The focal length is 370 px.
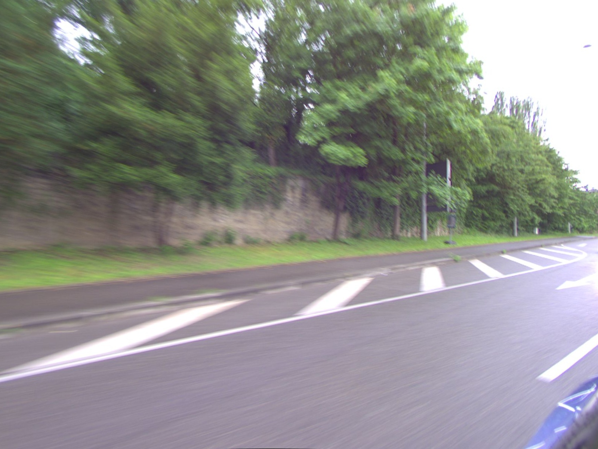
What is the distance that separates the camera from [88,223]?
12.0 m

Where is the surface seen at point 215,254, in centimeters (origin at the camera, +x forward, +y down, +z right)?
(1256, 100, -286)

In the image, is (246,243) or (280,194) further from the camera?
(280,194)

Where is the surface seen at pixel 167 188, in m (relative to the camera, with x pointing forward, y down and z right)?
(9.65, -0.91, -3.50)

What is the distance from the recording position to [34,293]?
6533mm

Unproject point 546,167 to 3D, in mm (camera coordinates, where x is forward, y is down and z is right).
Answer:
(42505, -5948, 26883)

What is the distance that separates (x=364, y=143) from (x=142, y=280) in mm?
11849

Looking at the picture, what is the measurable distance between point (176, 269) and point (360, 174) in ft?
61.6

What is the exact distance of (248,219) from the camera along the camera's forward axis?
56.3ft

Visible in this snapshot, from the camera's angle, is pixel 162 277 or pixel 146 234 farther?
pixel 146 234

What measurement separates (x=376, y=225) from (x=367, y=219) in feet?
3.91

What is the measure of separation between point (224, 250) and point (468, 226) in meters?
30.6

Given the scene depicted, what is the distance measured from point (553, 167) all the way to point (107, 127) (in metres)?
49.1

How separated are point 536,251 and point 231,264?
757 inches

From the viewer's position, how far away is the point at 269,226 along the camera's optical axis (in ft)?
59.5

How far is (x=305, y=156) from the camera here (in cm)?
2452

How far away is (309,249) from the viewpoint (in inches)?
619

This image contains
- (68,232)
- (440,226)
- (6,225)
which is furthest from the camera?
(440,226)

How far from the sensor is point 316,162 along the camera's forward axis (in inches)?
947

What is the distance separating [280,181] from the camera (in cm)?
1851

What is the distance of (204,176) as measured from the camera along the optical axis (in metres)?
10.6

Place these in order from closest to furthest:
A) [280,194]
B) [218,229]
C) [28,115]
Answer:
1. [28,115]
2. [218,229]
3. [280,194]

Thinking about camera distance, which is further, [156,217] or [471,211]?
[471,211]
